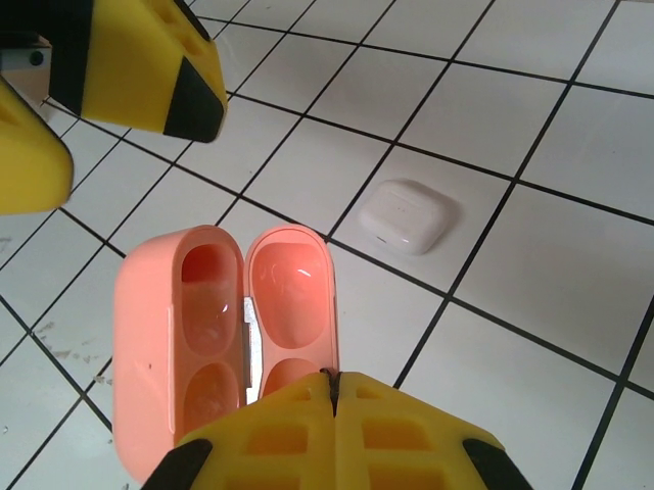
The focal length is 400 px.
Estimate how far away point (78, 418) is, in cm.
30.0
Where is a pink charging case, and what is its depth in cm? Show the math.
Location: (204, 338)
Opposite edges: (114, 353), (337, 353)
Size in the image = 337 − 114 = 223 px
Physical size ≈ 4.9 cm
Distance = focal length × physical size ÷ size in the image = 400 × 4.9 ÷ 223 = 8.8 cm
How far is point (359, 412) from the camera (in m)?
0.071
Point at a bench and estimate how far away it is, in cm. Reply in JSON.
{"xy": [531, 338], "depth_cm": 23.4}
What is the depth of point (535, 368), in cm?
22.7
